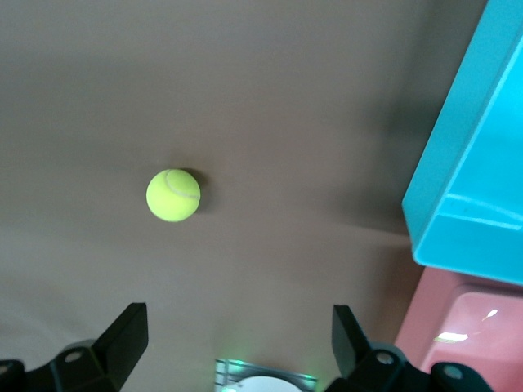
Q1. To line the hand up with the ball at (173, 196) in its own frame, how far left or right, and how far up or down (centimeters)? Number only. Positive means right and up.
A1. -9, 4

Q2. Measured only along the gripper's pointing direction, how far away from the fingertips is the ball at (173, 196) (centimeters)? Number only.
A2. 21

